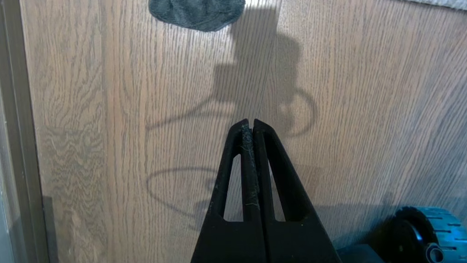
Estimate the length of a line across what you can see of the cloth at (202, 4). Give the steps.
True size ≈ 13.1 cm
Edges: (148, 4), (245, 4)
Apparent size = 245 − 148 = 97 px
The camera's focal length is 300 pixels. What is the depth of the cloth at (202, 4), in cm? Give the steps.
Distance = focal length × true size / apparent size = 300 × 13.1 / 97 = 40.5 cm
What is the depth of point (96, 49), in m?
0.454
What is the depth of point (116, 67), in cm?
46.3
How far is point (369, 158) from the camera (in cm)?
51.4
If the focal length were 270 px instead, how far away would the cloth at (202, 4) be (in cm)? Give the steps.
Distance = focal length × true size / apparent size = 270 × 13.1 / 97 = 36.5 cm
